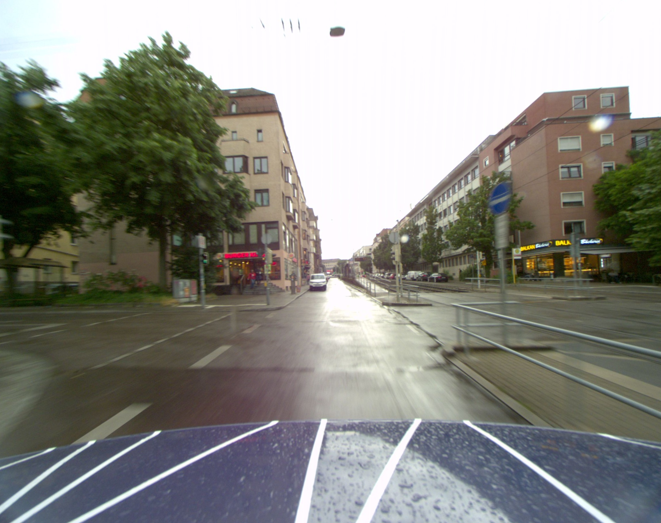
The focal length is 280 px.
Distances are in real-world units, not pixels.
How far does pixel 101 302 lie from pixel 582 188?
134ft

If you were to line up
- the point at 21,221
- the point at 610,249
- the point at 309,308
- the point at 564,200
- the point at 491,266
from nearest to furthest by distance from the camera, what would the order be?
1. the point at 309,308
2. the point at 21,221
3. the point at 610,249
4. the point at 564,200
5. the point at 491,266

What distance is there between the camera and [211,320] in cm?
1081

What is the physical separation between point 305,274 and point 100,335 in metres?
39.5

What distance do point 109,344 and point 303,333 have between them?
514cm

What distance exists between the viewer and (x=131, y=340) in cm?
742

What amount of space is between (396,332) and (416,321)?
1905 millimetres

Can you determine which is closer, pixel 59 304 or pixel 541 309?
pixel 541 309

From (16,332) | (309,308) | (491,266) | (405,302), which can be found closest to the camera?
(16,332)

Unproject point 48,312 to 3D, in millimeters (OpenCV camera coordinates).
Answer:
(-14449, 2597, 13725)

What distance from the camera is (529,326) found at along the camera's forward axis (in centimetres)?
820

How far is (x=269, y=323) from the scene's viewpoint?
33.0ft

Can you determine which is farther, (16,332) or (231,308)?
(231,308)

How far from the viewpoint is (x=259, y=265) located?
29.9 metres

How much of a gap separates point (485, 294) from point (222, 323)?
15706 millimetres

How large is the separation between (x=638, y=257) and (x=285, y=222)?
34625mm

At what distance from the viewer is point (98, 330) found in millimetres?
9111

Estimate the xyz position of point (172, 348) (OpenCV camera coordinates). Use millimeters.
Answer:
(-3877, 2127, 6590)

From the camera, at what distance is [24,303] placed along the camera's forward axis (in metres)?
16.1

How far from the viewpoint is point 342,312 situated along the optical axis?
40.4 feet

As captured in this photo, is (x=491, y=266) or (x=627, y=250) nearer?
(x=627, y=250)

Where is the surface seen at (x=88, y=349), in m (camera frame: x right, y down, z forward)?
(-6.04, 2.18, 6.64)

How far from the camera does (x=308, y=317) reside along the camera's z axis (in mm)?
11316
